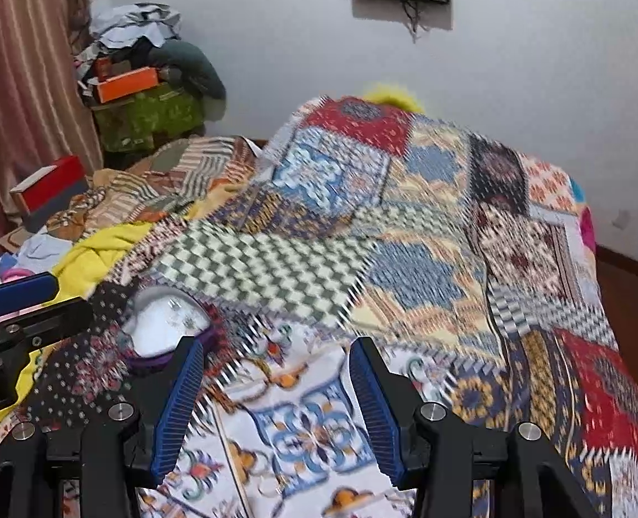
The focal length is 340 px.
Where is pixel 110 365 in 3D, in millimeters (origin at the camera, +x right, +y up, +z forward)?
(-216, -114, 301)

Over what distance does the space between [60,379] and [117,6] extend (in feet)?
7.108

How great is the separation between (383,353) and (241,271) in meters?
0.193

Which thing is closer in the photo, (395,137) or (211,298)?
(211,298)

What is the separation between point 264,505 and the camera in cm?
20.8

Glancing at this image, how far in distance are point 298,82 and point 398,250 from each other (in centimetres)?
132.5

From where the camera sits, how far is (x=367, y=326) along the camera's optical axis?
330mm

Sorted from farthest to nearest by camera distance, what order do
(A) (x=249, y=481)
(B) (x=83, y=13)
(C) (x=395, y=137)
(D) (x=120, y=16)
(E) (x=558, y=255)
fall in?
(B) (x=83, y=13) > (D) (x=120, y=16) > (C) (x=395, y=137) > (E) (x=558, y=255) > (A) (x=249, y=481)

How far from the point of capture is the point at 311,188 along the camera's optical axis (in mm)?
623

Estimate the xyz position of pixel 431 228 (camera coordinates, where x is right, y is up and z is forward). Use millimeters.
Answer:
(179, 48, 522)

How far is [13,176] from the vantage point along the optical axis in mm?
1152

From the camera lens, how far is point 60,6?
103.3 cm

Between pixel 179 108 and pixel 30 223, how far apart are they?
93.7 cm

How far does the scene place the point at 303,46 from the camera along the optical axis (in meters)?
1.335

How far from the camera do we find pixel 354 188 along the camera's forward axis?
0.655 meters

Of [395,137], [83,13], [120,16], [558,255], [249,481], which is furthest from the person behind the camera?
[83,13]

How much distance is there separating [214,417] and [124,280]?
23.1 cm

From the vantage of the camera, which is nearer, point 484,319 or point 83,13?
point 484,319

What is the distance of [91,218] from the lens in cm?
75.3

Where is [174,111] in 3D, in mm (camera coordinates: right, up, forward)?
(-689, 733, 1469)

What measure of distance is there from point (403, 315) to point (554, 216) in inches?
20.06

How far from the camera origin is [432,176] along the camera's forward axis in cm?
65.9

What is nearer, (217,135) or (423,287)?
(423,287)
